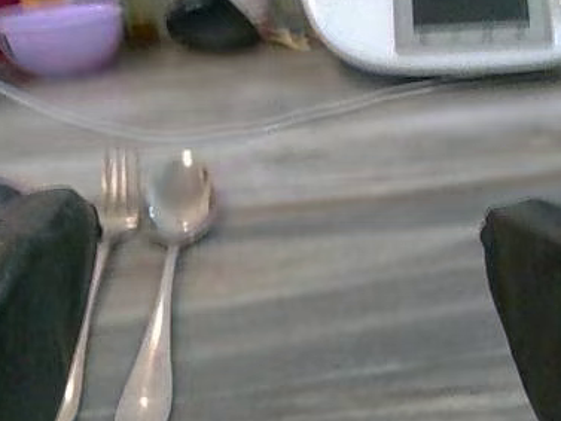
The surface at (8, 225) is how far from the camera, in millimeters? 79 mm
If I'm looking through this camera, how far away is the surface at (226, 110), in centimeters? 50.3 cm
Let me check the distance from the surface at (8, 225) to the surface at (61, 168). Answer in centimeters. 35.2 cm
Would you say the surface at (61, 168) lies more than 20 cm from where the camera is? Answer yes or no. yes
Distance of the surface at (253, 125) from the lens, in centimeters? 46.4 cm
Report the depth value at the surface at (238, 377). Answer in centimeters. 22.2 cm
